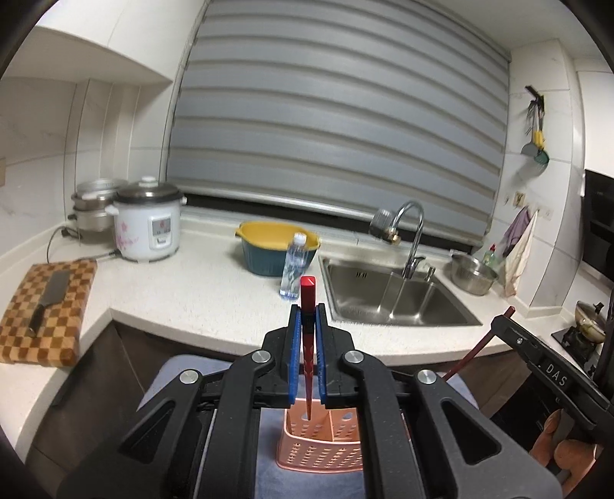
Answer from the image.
Distance of the point at column 172, row 263 from the lens? Use cm. Just the number. 66.4
Distance of the point at column 431, row 143 from the lens? Use cm. Just the number. 89.5
Distance of the point at column 259, row 266 from the lens? Use cm. Just the number. 70.1
